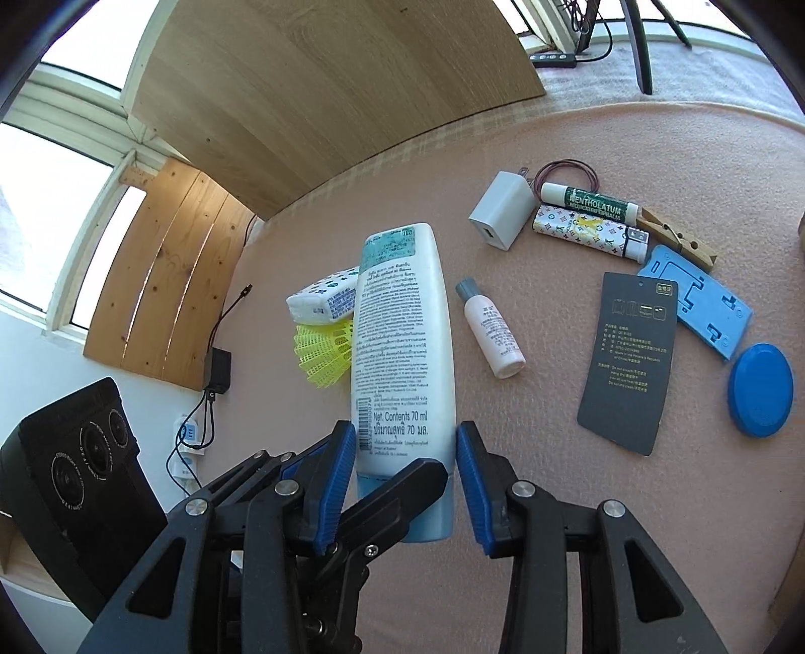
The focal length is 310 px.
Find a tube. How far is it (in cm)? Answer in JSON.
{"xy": [403, 380], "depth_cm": 11.9}
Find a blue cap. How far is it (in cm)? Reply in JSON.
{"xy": [434, 525], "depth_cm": 10.6}
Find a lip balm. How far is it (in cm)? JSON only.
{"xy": [608, 208], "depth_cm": 15.3}
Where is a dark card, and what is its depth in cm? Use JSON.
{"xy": [630, 366], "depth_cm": 13.9}
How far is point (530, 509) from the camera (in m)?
0.067
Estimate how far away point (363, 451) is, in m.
0.121
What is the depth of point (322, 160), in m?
0.392
